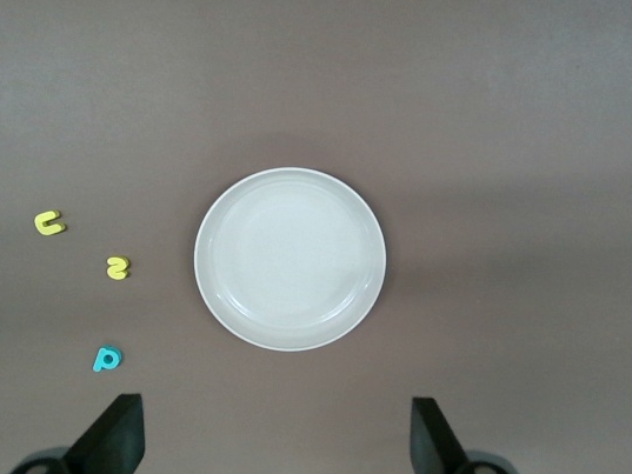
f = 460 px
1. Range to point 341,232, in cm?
Roughly 49 cm
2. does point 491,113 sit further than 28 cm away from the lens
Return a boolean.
True
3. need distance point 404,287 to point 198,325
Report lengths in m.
Roughly 0.23 m
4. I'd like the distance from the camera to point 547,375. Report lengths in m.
Roughly 0.54 m
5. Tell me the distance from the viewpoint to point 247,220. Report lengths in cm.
Roughly 48 cm
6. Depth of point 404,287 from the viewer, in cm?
Roughly 51 cm
